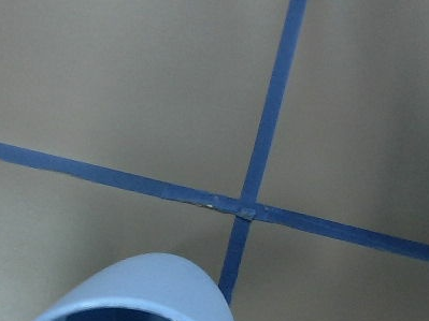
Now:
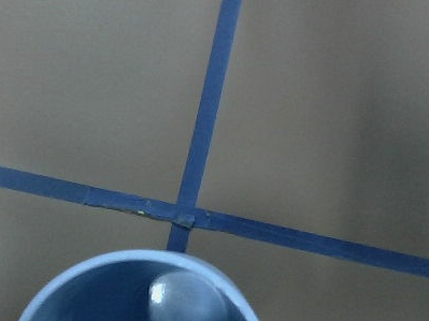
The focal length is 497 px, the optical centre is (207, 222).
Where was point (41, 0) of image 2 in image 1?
out of view
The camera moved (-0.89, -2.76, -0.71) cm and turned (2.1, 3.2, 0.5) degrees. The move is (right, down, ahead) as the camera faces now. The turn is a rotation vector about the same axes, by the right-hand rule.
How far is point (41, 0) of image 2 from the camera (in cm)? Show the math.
Match in image 1: out of view, so can't triangulate
Estimated depth ≈ 28.0 cm
